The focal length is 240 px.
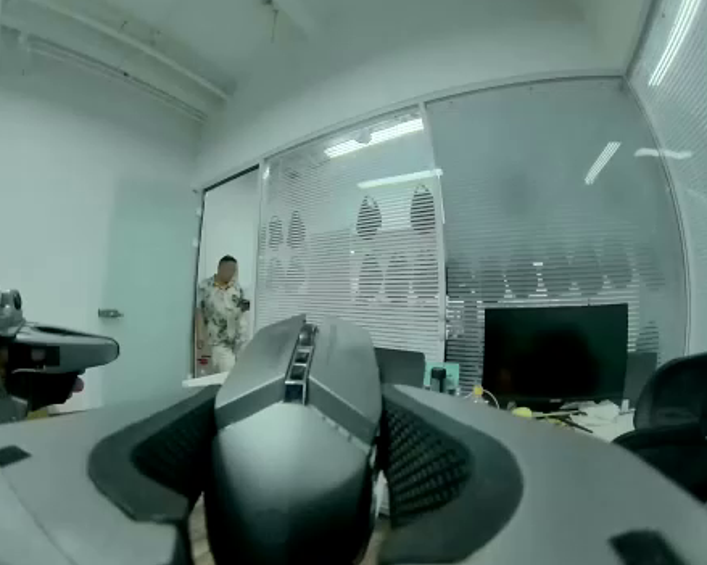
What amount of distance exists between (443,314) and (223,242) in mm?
1820

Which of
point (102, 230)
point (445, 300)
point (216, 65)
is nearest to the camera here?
point (445, 300)

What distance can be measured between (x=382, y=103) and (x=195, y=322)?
236.0 cm

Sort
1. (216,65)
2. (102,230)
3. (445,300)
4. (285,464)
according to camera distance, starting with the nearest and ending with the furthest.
(285,464) < (445,300) < (102,230) < (216,65)

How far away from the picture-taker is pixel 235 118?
6.236 feet

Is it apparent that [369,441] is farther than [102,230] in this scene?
No

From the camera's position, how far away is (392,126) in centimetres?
131.8

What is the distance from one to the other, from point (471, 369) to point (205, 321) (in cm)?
208.9

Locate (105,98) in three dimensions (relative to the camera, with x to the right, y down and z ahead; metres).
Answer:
(-2.159, -1.658, 1.117)

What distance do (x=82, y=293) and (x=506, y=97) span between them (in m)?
3.12

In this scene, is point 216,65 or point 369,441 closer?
point 369,441

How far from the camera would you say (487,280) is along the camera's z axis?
1096 mm

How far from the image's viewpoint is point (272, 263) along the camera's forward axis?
1.63 meters

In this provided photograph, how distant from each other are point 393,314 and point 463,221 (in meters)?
0.58

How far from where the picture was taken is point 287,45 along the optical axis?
5.250 feet

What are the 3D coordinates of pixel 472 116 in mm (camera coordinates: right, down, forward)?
(680, -867, 1123)

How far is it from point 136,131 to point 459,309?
2.93 meters

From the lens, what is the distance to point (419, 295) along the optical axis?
1.23 metres

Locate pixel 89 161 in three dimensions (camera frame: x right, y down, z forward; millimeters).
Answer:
(-2122, -976, 1124)

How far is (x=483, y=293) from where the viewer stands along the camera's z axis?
3.605ft

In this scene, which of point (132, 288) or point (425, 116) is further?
point (132, 288)

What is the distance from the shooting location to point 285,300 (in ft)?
5.13

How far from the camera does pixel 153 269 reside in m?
1.70
